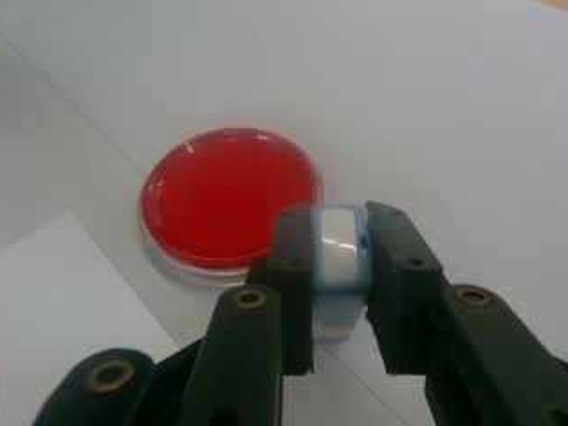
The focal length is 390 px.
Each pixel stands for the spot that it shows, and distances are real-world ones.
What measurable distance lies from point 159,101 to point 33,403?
162 millimetres

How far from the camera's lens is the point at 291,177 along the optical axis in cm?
17.5

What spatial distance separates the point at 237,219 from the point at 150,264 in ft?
0.138

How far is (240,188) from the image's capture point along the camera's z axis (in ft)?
0.570

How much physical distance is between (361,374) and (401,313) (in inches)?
3.23

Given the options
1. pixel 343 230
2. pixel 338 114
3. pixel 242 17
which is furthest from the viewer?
pixel 242 17

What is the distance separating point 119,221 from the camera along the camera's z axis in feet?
0.600

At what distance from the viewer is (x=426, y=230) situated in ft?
0.560

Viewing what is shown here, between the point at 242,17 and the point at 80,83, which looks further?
the point at 242,17

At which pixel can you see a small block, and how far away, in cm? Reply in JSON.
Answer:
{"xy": [338, 260], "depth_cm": 7.9}

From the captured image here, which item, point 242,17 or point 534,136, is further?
point 242,17

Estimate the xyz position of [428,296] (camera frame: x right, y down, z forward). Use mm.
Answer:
(24, 14, 65)

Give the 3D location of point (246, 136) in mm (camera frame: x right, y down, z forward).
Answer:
(-18, -37, 190)

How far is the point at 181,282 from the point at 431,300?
0.391 feet

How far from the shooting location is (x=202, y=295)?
0.159 metres

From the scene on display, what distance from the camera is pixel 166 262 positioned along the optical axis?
0.553 feet

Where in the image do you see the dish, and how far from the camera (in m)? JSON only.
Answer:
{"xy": [231, 197], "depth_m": 0.171}

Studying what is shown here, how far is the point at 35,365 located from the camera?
14.6 centimetres

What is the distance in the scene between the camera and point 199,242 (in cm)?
15.8
